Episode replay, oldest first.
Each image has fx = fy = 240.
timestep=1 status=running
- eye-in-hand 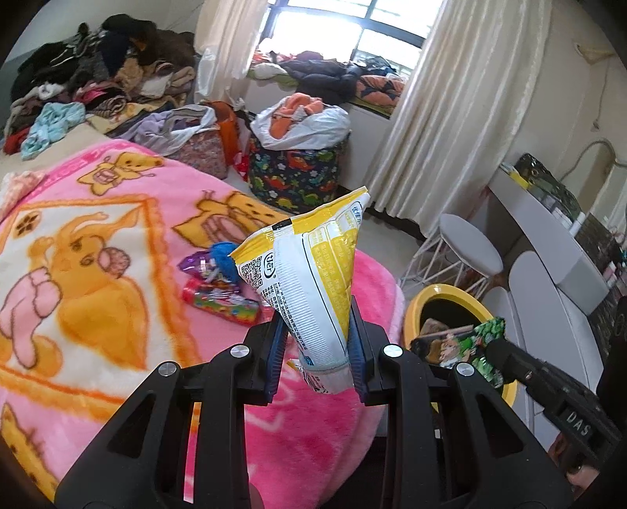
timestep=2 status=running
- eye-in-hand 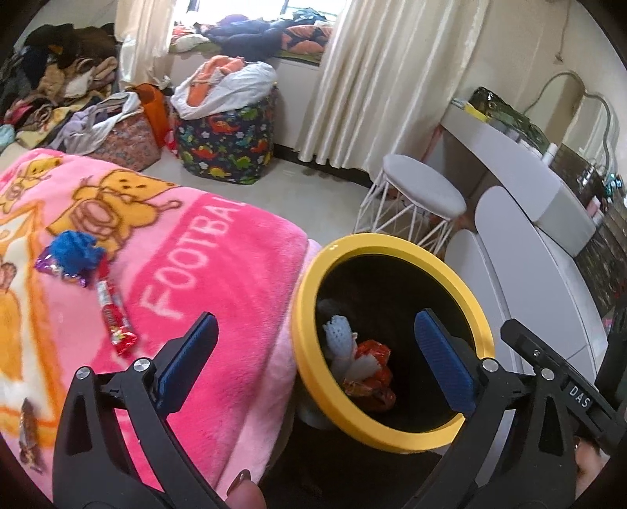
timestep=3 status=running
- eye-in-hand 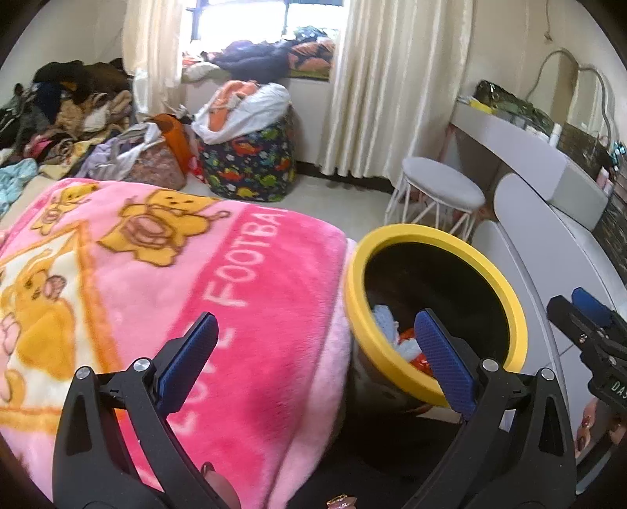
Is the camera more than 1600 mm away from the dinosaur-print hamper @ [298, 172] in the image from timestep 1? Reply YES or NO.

NO

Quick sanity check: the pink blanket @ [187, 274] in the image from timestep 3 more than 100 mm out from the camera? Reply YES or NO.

YES

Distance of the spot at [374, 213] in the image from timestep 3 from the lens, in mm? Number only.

1316

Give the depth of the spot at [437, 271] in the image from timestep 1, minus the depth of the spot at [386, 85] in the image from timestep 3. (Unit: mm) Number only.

302

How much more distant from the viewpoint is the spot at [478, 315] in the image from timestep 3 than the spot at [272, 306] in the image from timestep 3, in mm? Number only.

65

